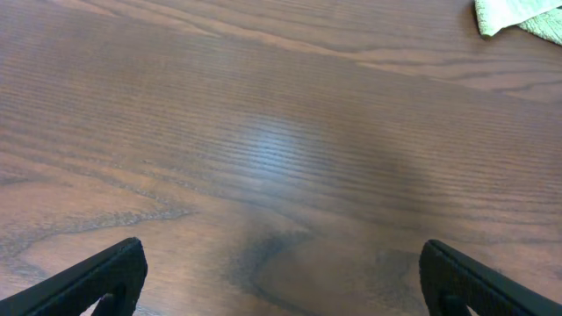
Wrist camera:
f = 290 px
* **the cloth at pixel column 536, row 14 observed depth (meters):** 0.339
* **lateral and vertical TCP move to the cloth at pixel column 536, row 14 (meters; positive means left and down):** [-0.306, -0.086]
